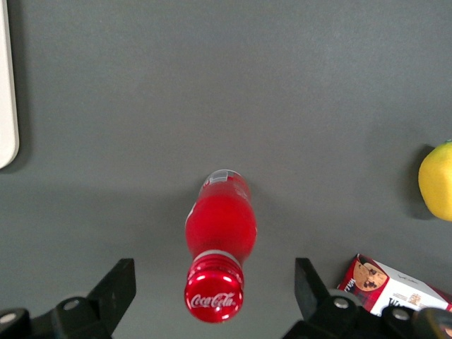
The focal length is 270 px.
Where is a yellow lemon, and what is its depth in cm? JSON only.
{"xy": [436, 180], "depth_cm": 27.4}
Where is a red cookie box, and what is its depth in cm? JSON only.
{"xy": [390, 286], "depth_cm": 28.7}
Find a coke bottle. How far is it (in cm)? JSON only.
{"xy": [219, 239], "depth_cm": 16.9}
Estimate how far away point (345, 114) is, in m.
0.29
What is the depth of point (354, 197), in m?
0.31
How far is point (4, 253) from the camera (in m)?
0.31
